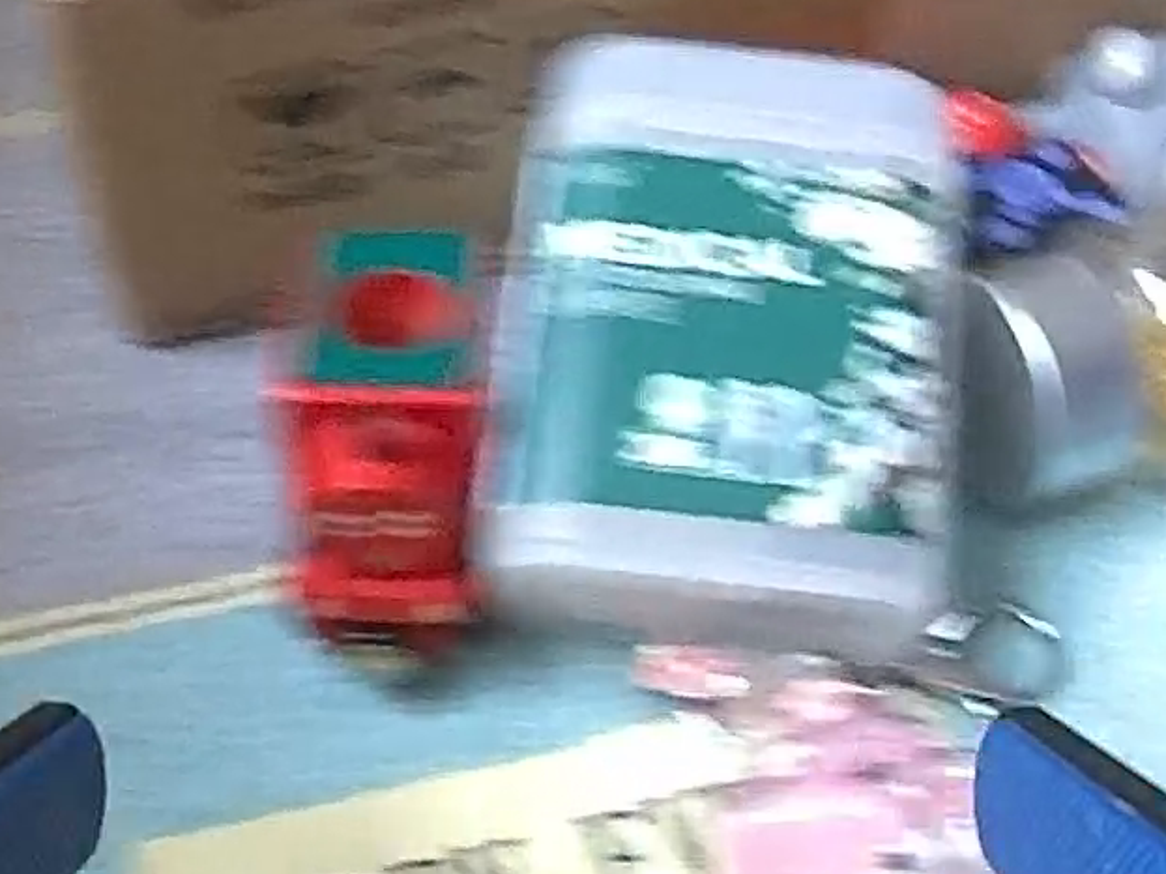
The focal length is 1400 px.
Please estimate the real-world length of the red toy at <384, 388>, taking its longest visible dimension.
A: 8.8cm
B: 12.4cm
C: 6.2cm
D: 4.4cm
C
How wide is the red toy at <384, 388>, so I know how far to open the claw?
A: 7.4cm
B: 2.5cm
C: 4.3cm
B
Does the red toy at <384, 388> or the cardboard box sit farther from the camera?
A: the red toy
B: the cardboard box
B
